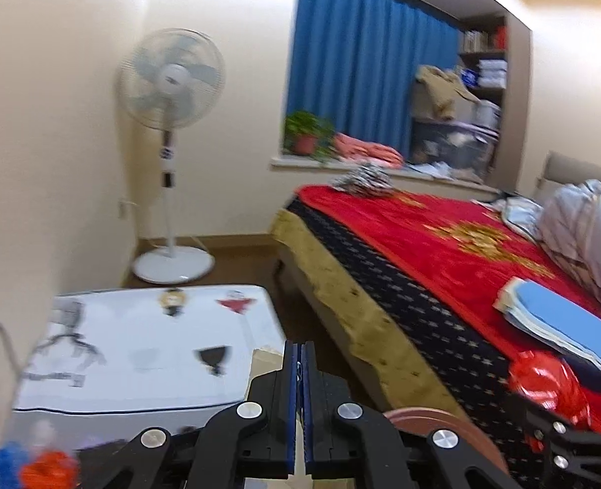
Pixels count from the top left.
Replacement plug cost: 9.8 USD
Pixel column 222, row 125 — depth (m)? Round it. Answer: 1.45 metres
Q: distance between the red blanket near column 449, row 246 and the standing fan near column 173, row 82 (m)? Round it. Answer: 1.09 metres
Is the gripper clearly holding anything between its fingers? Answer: No, its fingers look closed together and nothing is clearly held between them.
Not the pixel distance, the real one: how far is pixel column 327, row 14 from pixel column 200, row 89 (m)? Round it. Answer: 1.53 metres
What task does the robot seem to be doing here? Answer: Unclear from this photo
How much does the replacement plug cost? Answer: 9.8 USD
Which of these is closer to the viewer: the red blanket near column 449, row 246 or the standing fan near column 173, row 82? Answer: the red blanket
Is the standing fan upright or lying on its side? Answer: Upright
